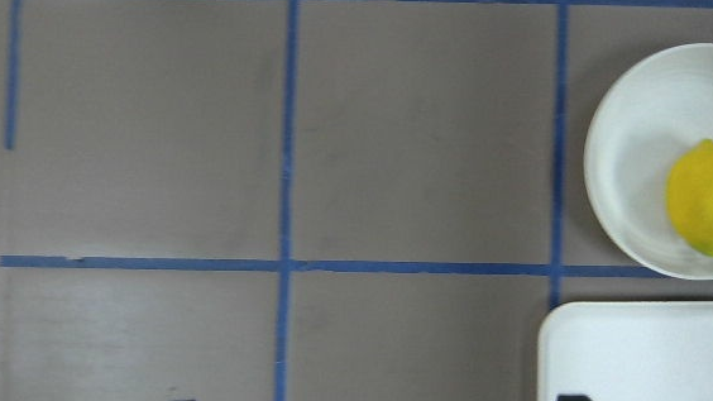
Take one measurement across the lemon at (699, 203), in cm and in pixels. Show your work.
Real size ≈ 8.8 cm
Edges: (699, 143), (699, 251)
Apparent size = 251 − 143 = 108 px
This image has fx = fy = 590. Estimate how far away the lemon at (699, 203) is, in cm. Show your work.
Distance from the camera = focal length × real size / apparent size = 590 × 8.8 / 108 = 48.1 cm
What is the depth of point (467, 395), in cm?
51.5
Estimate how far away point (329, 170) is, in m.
0.51
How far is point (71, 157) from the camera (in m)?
0.51
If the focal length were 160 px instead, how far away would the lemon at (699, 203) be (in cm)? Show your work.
Distance from the camera = focal length × real size / apparent size = 160 × 8.8 / 108 = 13.0 cm
